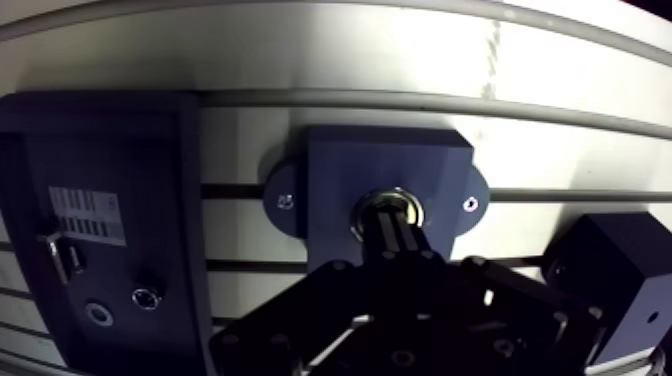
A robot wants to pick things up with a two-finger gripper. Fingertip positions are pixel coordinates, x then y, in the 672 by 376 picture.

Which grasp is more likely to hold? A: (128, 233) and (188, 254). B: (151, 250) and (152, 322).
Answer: B

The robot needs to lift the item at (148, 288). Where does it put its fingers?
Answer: [[122, 274], [179, 303]]

